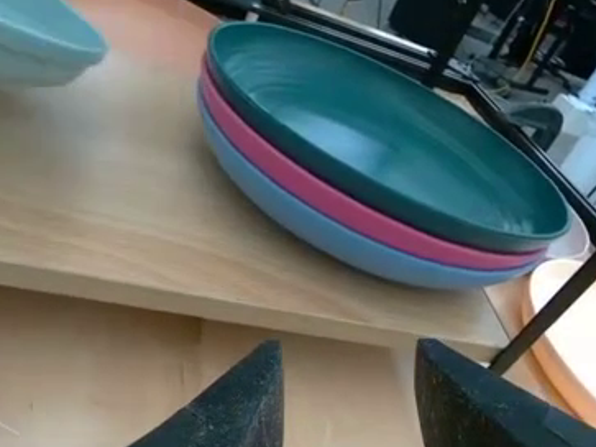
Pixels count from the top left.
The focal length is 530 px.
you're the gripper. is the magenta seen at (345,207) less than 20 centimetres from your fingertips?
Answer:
yep
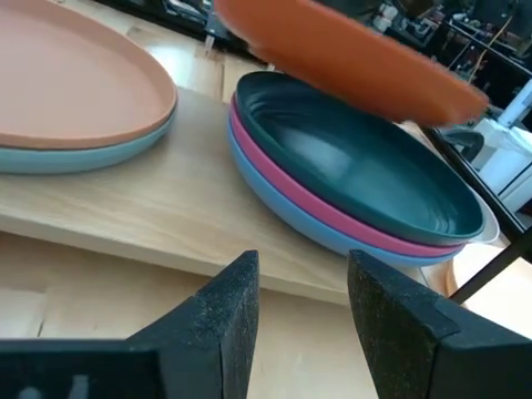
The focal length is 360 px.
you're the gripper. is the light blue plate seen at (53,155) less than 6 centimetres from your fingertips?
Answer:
nope
